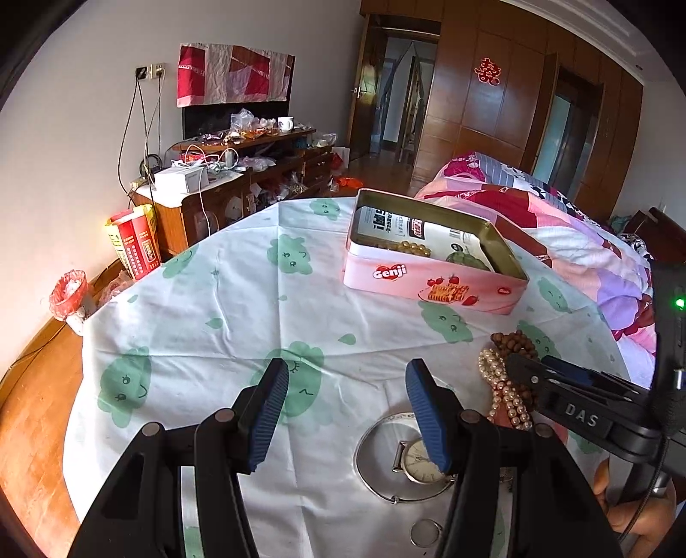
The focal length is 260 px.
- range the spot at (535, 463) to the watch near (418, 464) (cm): 9.7
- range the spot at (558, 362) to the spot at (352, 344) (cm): 18.7
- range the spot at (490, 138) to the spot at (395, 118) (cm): 197.0
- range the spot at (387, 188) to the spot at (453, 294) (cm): 245.6
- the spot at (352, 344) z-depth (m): 0.203
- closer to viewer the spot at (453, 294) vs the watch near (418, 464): watch near (418, 464)
